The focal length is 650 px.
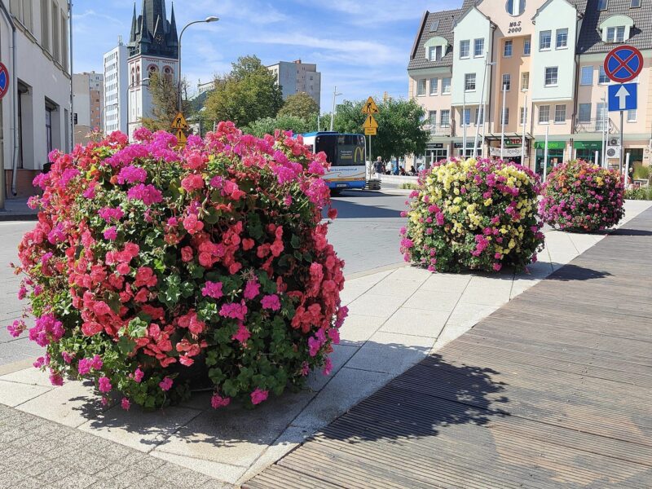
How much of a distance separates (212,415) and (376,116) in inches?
2124

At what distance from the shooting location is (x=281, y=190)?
3.61 metres

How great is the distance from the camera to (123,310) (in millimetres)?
3338

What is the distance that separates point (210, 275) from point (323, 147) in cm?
2904

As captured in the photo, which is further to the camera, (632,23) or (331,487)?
(632,23)

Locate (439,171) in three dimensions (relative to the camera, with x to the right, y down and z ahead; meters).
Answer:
(1.49, -0.95, 8.52)

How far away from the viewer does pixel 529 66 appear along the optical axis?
5653 cm

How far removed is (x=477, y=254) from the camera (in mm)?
8023

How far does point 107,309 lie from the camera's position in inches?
129

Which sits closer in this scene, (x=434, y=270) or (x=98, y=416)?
(x=98, y=416)

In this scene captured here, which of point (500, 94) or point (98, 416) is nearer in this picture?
point (98, 416)

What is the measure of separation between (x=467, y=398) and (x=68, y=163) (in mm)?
2798

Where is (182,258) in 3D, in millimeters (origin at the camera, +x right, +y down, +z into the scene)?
(-745, 74, 3371)

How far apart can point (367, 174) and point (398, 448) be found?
50280 mm

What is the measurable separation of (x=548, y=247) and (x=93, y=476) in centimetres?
989

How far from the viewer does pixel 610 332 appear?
5574 millimetres

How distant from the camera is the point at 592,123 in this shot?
174 ft

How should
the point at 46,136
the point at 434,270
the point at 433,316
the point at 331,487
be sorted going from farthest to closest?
1. the point at 46,136
2. the point at 434,270
3. the point at 433,316
4. the point at 331,487

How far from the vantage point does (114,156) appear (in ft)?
11.7

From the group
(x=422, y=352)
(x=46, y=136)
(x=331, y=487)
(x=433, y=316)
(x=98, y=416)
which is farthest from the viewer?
(x=46, y=136)

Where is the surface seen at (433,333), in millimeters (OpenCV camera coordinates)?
(910, 752, 5484)

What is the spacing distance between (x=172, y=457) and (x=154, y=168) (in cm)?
152

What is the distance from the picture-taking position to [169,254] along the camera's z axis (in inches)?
132
